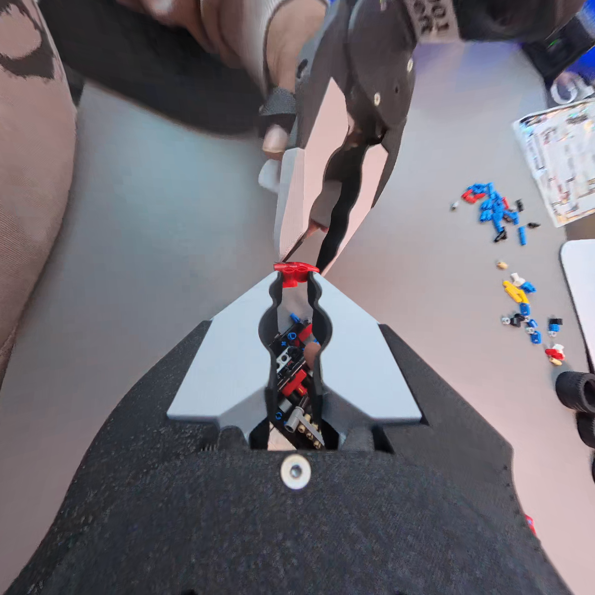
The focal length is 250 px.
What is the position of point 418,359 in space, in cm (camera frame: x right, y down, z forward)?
(3.9, 2.0, 8.0)

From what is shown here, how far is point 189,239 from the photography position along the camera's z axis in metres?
0.211

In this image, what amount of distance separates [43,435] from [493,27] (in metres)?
0.345

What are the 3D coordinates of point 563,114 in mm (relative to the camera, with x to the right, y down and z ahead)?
(380, -261, 357)

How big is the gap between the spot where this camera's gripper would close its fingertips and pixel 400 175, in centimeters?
21.7

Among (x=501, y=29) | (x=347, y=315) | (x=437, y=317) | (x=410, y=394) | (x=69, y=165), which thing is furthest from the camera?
(x=437, y=317)

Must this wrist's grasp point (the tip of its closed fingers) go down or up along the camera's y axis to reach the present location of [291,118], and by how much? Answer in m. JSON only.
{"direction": "up", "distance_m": 0.092}

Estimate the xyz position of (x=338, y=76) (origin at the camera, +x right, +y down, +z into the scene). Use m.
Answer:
(0.022, -0.119, 0.134)

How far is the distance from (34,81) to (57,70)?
3.1cm

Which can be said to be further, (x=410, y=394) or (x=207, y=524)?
(x=410, y=394)

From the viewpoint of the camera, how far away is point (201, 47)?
0.230m

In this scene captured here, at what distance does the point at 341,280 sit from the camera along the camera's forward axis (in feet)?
0.798

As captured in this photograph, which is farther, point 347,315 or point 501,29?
point 501,29

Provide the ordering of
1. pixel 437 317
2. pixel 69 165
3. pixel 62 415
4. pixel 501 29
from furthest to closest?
pixel 437 317 → pixel 69 165 → pixel 62 415 → pixel 501 29

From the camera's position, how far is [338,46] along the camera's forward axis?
12.9 cm

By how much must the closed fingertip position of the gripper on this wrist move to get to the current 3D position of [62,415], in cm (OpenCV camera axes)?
(-15.8, 9.4, 1.5)

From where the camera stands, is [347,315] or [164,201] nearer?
[347,315]

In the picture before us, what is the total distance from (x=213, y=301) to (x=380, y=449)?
0.175 meters

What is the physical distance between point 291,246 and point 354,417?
110 millimetres

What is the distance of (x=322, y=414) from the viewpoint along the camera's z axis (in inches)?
3.02

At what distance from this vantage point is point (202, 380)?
7.3cm

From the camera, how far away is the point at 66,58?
0.203 metres

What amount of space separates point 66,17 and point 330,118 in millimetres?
243

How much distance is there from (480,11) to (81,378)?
31.0 cm

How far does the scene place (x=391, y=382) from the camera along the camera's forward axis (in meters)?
0.072

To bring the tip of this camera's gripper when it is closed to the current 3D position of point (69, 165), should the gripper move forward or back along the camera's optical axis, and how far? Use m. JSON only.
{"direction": "forward", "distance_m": 0.036}

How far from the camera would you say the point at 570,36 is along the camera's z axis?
0.353 m
